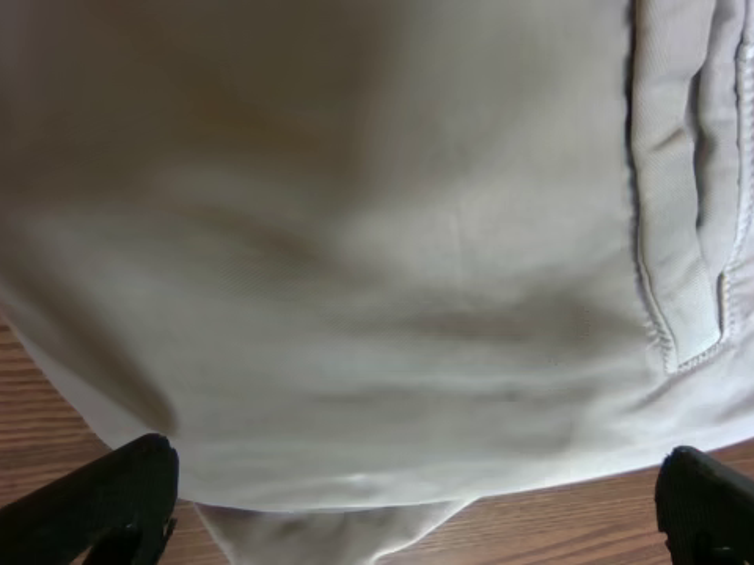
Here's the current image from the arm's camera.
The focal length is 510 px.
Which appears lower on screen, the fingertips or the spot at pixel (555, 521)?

the spot at pixel (555, 521)

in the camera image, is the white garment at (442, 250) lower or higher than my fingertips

higher

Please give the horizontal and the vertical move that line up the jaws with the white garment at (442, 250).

right: 0.007m; up: 0.015m

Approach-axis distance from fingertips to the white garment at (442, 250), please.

0.068m

